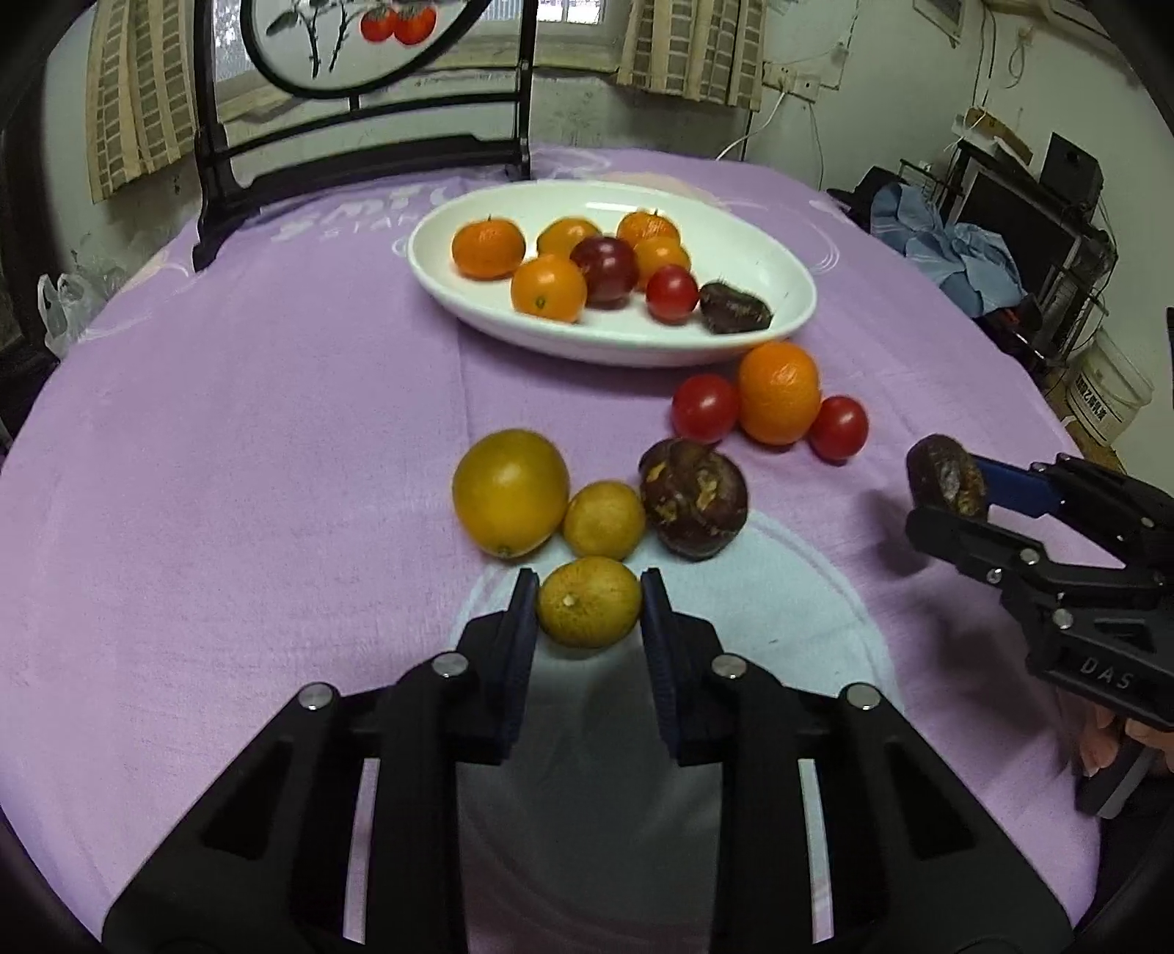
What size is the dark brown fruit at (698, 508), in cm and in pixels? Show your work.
Physical size ≈ 4.2 cm
Edge pixels: (675, 438), (714, 555)
Apparent size = √((714 - 675)² + (555 - 438)²) = 123 px
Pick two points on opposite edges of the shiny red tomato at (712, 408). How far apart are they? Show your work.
Physical size ≈ 2.8 cm
Edge pixels: (672, 408), (739, 408)
Apparent size = 739 - 672 = 67 px
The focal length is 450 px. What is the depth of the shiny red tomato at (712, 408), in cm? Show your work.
Distance = focal length · physical size / apparent size = 450 · 2.8 / 67 = 18.8 cm
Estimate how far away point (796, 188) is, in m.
0.488
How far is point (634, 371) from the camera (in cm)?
21.5
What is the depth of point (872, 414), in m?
0.218
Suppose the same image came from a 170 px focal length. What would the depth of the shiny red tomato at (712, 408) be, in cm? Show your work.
Distance = focal length · physical size / apparent size = 170 · 2.8 / 67 = 7.1 cm
